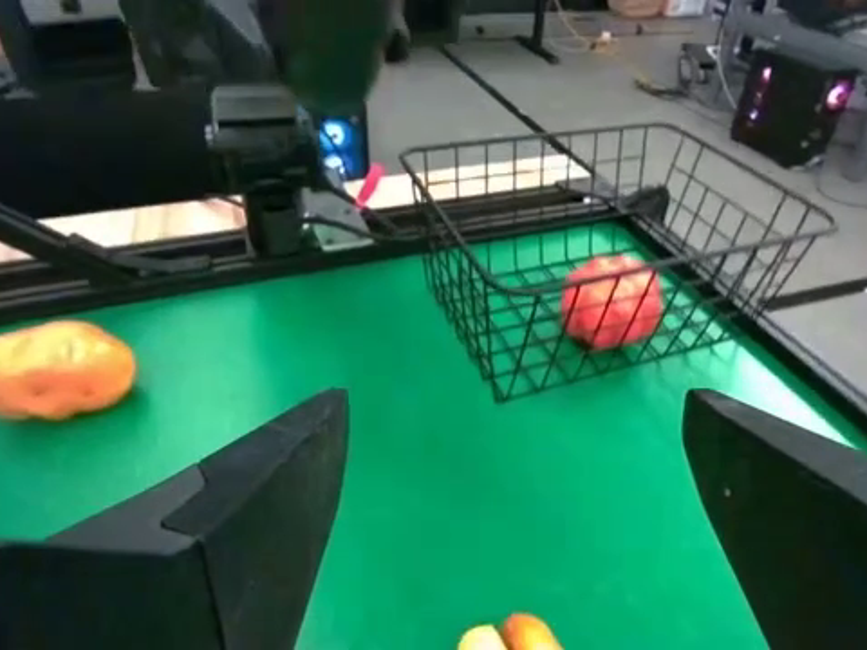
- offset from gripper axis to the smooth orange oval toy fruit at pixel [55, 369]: Left: 11 inches and down: 4 inches.
